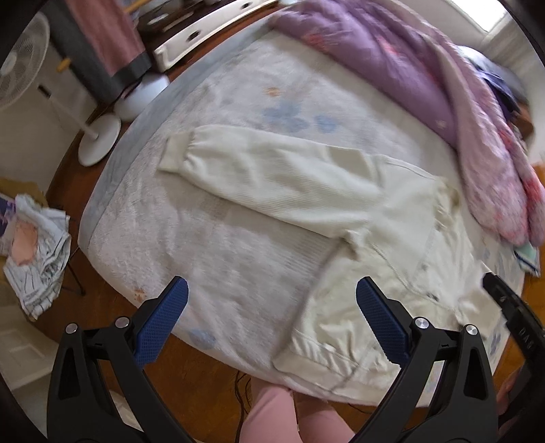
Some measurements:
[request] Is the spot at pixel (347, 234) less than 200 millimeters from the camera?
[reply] no
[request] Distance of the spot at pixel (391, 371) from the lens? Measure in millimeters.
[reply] approx. 415 millimeters
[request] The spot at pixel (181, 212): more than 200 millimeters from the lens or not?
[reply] yes
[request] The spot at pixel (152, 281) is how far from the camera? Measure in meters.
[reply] approx. 0.402 meters
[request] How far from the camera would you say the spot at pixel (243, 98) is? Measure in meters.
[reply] approx. 0.483 meters
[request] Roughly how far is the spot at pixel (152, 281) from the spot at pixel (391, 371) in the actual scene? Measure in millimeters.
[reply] approx. 697 millimeters
